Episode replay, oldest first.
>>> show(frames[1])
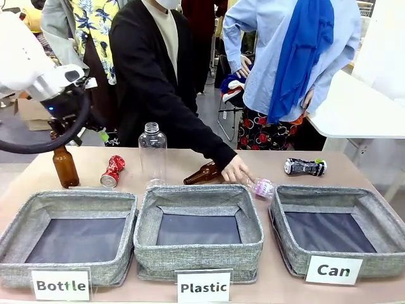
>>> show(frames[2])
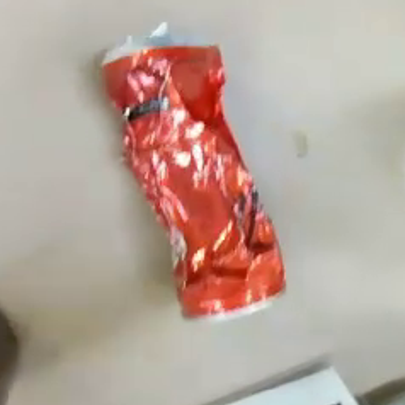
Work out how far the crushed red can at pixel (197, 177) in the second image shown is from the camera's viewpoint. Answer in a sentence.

I'd estimate 26.4 cm.

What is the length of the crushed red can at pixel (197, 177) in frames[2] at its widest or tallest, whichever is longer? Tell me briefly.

11.9 cm, roughly.

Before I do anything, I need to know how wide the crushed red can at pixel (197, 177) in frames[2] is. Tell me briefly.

4.7 cm or so.

